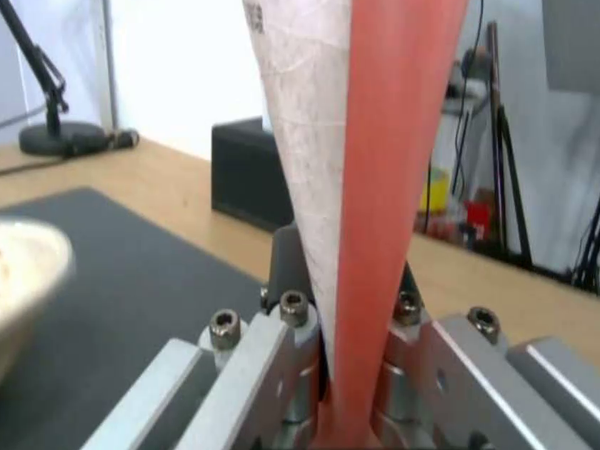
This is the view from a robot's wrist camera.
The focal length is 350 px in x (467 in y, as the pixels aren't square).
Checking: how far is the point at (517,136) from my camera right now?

About 239.9 centimeters from the camera.

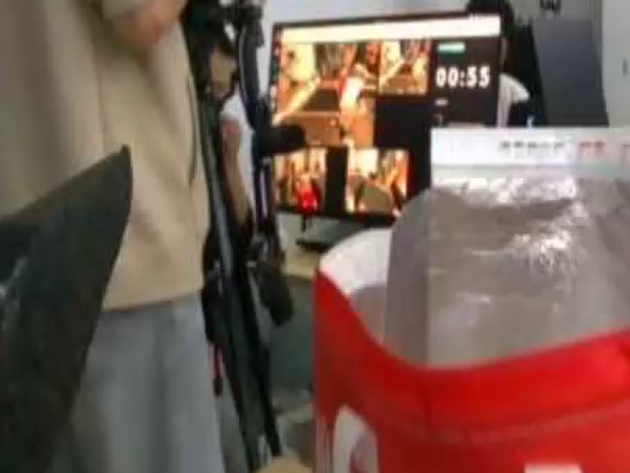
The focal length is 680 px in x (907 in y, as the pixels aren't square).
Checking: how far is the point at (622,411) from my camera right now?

About 29.5 centimeters from the camera.

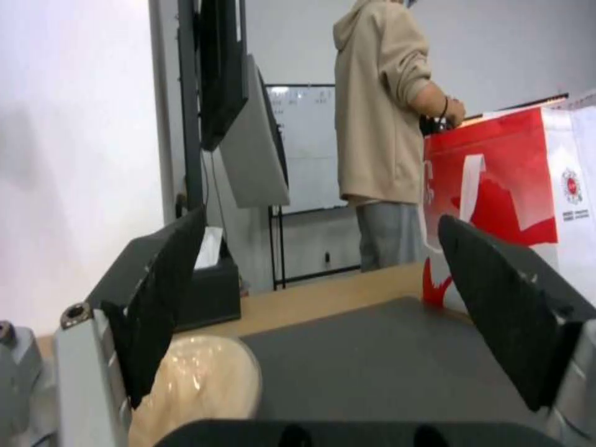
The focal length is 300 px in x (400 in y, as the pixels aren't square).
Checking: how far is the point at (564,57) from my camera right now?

About 422.1 centimeters from the camera.

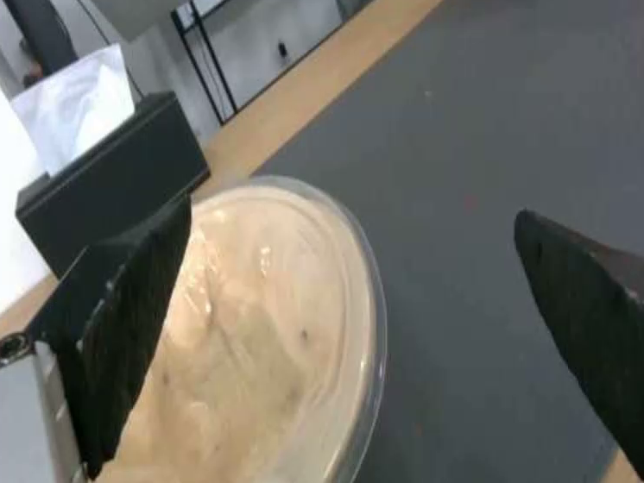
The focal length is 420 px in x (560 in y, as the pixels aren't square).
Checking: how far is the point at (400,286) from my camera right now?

About 25.5 centimeters from the camera.

